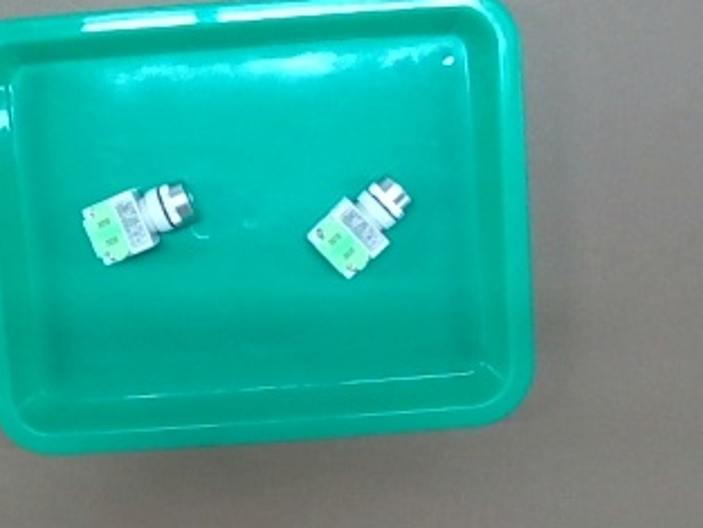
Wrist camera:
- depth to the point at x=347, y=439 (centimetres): 56.9
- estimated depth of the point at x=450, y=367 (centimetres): 56.8
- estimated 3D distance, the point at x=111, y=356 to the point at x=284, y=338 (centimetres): 11.1
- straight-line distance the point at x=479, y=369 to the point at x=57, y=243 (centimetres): 27.9
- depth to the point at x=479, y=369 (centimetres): 56.5
